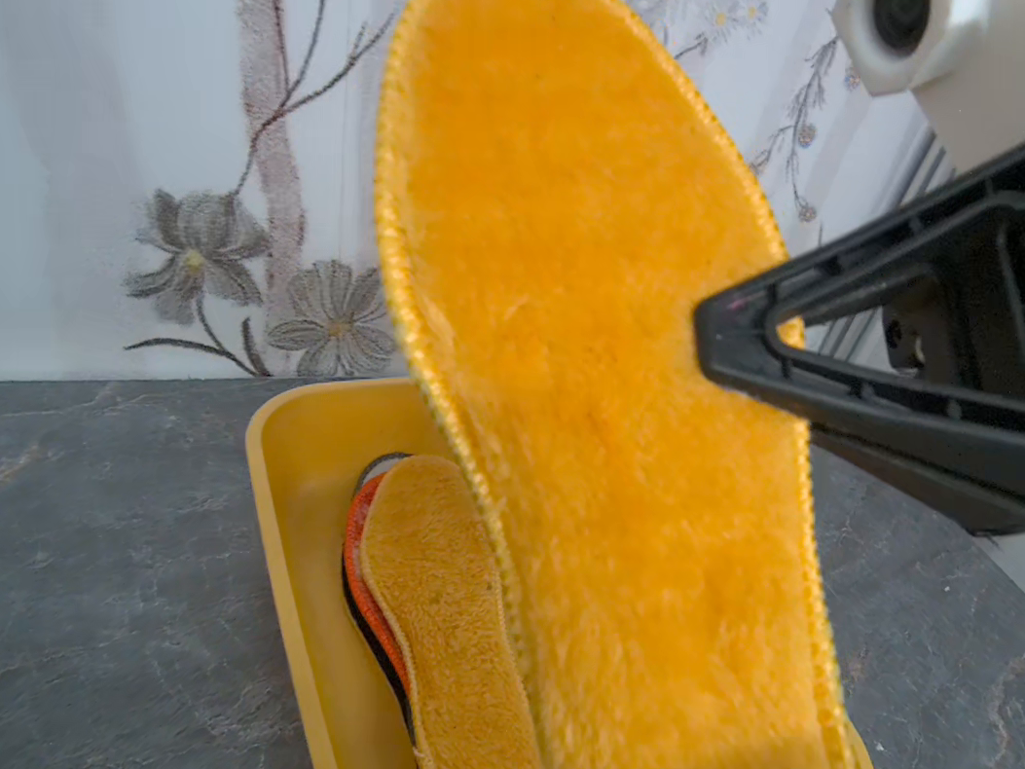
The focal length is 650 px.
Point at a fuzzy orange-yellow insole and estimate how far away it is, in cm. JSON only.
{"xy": [570, 199], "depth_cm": 13.2}
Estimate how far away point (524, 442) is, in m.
0.12
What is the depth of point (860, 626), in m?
0.50
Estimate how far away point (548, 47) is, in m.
0.14
